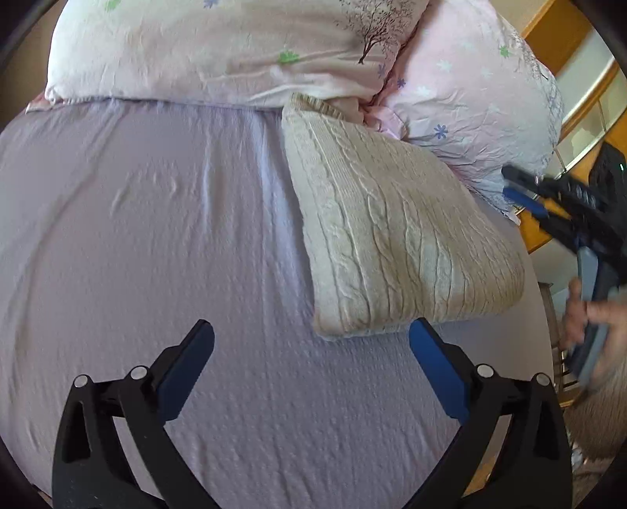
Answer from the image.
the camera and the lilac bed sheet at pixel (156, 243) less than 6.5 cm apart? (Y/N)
N
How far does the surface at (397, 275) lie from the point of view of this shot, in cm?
15.3 cm
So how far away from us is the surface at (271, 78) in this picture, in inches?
9.1 in
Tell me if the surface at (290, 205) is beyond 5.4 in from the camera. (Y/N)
Y
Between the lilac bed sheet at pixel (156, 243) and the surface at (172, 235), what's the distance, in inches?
0.6 in
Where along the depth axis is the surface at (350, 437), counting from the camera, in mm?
140 mm
